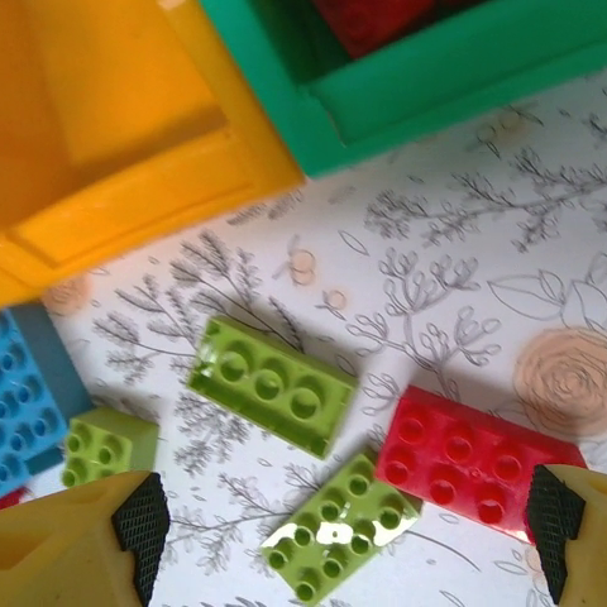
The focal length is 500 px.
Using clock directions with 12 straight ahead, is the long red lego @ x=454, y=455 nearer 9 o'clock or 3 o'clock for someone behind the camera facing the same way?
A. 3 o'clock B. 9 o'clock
A.
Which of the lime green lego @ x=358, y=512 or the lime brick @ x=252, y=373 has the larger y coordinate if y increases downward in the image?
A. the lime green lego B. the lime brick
A.
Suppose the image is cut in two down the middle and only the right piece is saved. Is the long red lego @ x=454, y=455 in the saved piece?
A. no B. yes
B.
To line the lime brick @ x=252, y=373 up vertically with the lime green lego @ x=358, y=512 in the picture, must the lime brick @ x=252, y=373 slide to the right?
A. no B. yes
B.
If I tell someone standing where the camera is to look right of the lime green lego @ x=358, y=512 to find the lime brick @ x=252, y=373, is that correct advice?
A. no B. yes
A.
